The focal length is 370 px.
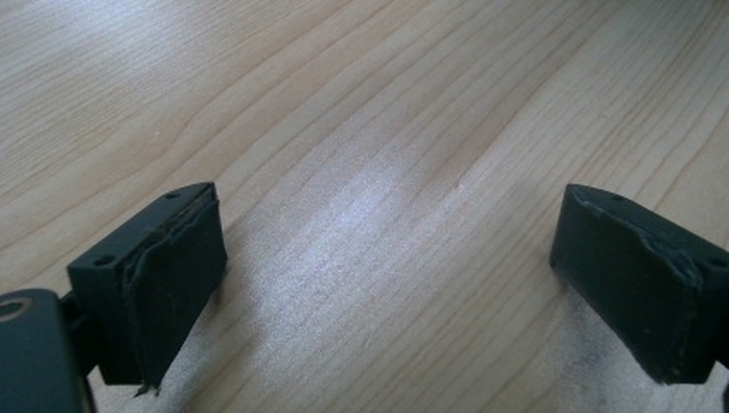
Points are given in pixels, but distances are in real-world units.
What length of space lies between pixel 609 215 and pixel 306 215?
0.238ft

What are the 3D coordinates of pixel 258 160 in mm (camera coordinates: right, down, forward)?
(-32, -14, 113)

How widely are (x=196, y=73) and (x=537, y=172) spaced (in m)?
0.116

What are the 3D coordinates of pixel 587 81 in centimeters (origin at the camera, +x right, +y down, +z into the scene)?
(7.7, -4.3, 12.8)

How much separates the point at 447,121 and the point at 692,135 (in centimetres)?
8.0

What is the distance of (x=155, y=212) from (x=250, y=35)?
87 millimetres

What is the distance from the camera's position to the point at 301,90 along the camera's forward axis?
12.4cm

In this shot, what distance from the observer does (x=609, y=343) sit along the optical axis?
0.309ft

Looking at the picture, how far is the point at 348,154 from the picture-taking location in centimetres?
11.5

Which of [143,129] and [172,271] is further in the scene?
[143,129]

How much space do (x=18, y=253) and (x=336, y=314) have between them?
3.46 inches

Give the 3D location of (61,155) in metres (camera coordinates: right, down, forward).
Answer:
(-0.092, -0.016, 0.113)

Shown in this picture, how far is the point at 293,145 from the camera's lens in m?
0.116

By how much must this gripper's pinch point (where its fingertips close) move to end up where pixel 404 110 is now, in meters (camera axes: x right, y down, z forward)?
(0.003, -0.033, 0.010)

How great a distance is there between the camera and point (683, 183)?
11.3 cm

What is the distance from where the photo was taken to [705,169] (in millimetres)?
115

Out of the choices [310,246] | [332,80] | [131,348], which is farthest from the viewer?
[332,80]

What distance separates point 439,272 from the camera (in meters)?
0.101

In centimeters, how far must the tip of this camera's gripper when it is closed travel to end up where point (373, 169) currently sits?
1.5

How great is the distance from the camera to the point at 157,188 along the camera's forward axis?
0.109m

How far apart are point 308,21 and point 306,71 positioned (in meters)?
0.024

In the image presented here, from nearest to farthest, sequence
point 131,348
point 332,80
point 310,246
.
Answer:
point 131,348, point 310,246, point 332,80

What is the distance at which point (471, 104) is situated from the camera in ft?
0.405

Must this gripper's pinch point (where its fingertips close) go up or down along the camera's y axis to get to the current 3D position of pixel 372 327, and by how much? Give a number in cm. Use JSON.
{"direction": "down", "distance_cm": 2.9}

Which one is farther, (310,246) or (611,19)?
(611,19)

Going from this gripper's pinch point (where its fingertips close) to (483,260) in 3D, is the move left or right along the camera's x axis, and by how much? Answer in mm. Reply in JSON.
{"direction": "right", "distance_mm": 23}
